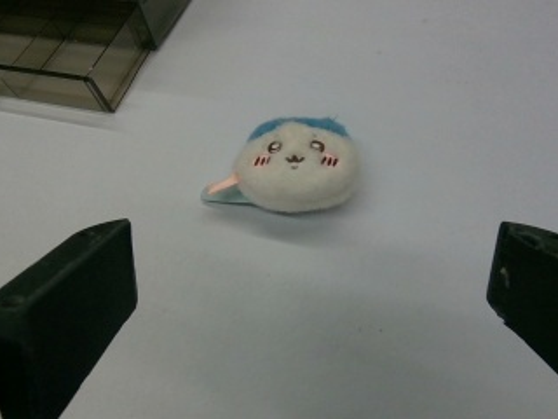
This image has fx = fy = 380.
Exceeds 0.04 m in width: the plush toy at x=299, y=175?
Yes
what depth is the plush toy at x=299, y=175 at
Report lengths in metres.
0.178
